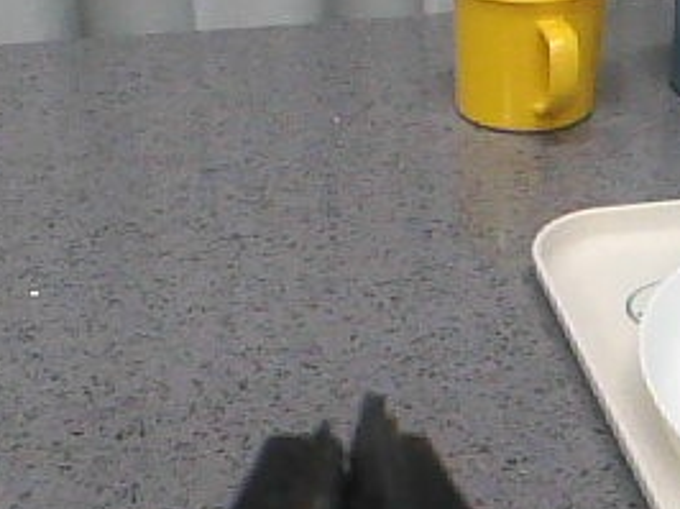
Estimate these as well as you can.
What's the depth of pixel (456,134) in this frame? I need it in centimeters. 60.4 centimeters
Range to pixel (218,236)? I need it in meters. 0.522 meters
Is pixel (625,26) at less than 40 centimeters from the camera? nope
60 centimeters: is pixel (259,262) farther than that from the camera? nope
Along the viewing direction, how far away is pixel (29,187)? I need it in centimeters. 56.8 centimeters
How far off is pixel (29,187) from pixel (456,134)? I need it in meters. 0.202 meters
